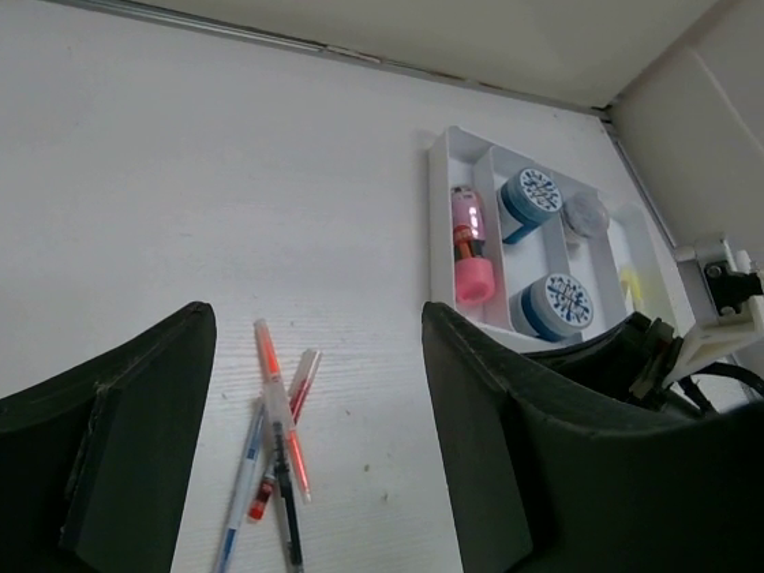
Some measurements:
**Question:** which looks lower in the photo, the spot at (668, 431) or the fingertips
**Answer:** The spot at (668, 431)

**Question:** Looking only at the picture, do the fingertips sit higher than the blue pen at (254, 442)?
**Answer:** Yes

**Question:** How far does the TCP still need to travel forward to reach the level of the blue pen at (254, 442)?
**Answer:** 6.0 centimeters

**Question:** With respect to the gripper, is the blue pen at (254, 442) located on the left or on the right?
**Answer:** Left

